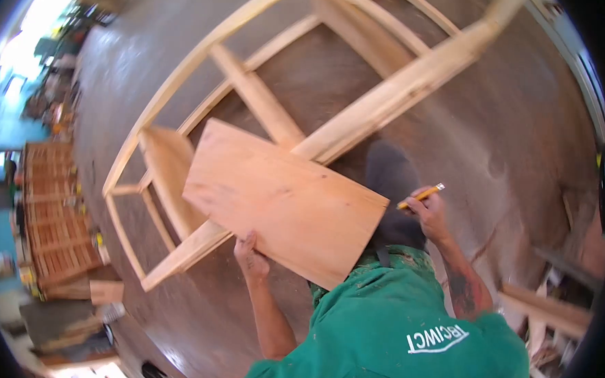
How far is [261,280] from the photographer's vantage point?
461 millimetres

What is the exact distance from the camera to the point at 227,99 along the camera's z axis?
83.4 centimetres

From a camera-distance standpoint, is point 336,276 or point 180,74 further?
point 180,74

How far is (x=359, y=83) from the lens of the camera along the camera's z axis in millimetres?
710

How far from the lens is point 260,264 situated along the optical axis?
1.574ft

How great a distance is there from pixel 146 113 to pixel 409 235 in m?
0.960

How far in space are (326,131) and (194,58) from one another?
0.526 m

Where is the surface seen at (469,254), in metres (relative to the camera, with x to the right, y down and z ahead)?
(0.677, 0.260, 0.620)

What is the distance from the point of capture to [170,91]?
0.594 metres

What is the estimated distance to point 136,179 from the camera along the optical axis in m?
1.054

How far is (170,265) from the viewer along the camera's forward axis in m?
0.632

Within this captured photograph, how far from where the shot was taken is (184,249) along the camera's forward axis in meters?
0.599

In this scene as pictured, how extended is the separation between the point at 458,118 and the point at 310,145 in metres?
0.669

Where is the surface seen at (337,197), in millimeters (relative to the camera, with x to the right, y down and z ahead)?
(74, 17, 445)

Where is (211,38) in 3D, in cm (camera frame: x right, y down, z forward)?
(-30.2, -52.0, 53.8)

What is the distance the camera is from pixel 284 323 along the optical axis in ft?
1.395

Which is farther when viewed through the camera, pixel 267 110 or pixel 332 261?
pixel 267 110

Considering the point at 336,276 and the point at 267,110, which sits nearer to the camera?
the point at 336,276

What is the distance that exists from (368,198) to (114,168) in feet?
3.417

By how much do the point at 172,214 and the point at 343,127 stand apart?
1.947 feet

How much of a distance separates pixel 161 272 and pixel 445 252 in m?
0.922
